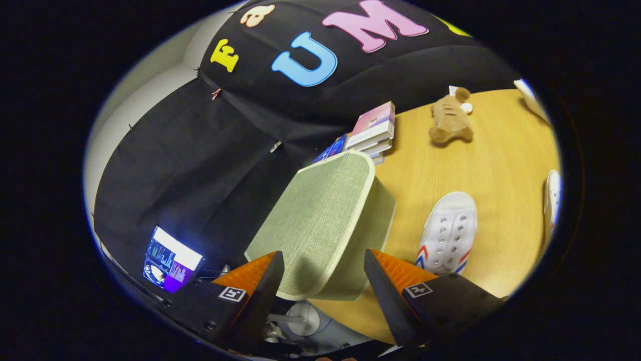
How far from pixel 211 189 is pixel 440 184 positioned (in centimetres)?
110.1

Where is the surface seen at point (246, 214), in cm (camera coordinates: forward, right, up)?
(95.4, -50.7, -20.1)

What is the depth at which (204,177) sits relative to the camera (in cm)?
82.5

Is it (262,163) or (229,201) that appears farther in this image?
(262,163)

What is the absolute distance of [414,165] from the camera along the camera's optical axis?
379 mm

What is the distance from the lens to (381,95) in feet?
2.007

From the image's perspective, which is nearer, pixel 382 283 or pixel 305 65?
pixel 382 283

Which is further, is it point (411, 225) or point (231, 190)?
point (231, 190)

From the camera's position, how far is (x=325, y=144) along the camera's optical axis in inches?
43.69

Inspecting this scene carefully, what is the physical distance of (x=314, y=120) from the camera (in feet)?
3.073

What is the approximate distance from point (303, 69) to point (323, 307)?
103.6 cm

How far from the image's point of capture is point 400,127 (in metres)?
0.549

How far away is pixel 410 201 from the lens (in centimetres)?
32.2

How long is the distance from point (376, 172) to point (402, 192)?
14.3 cm

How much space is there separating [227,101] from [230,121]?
0.221 m

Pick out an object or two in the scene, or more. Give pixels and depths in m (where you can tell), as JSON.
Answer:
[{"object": "white shoe", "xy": [448, 233]}, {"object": "wooden bench", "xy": [500, 165]}, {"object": "brown plush toy", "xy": [450, 121], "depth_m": 0.286}, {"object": "lit screen", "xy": [170, 260]}]

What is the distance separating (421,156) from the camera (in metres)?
0.381

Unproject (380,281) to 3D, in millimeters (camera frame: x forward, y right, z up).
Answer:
(90, 37, -73)
